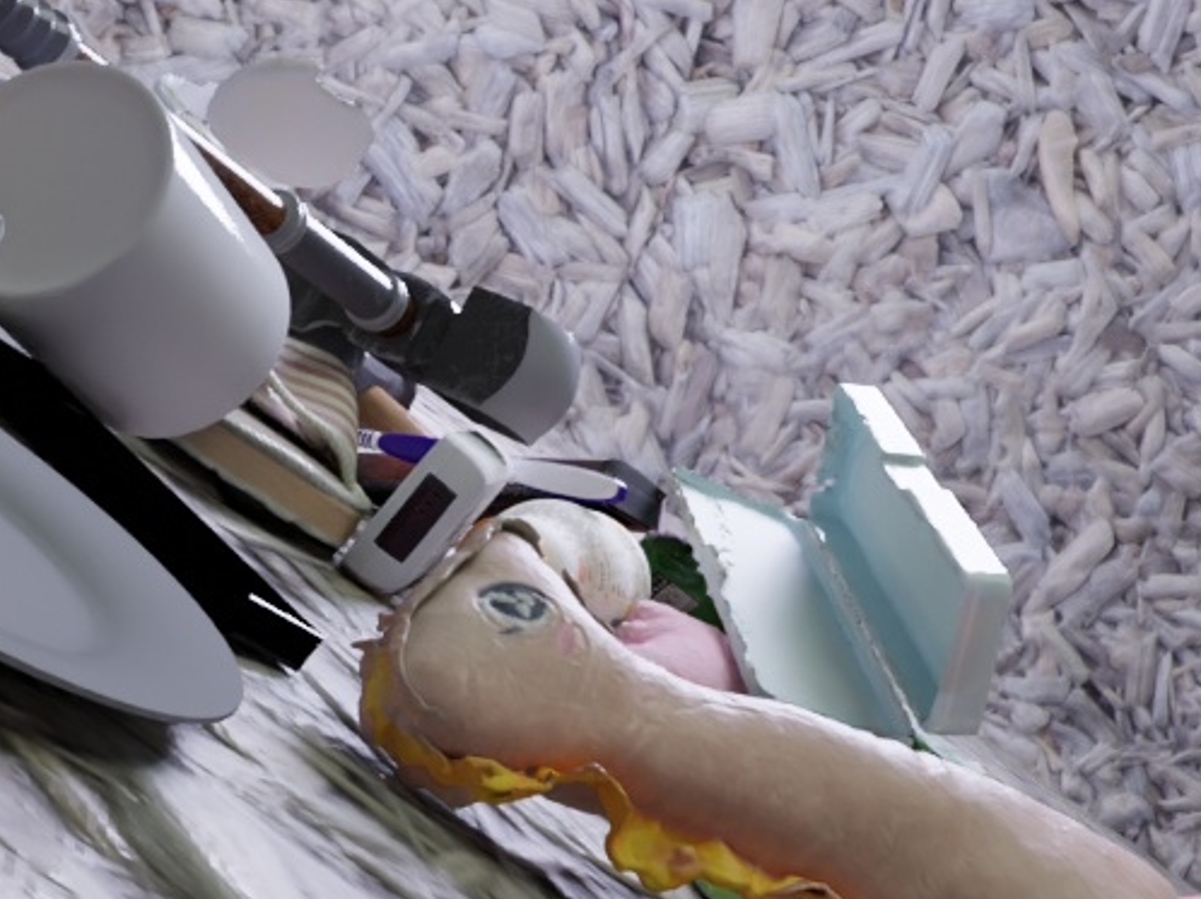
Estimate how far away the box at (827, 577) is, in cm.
86.0
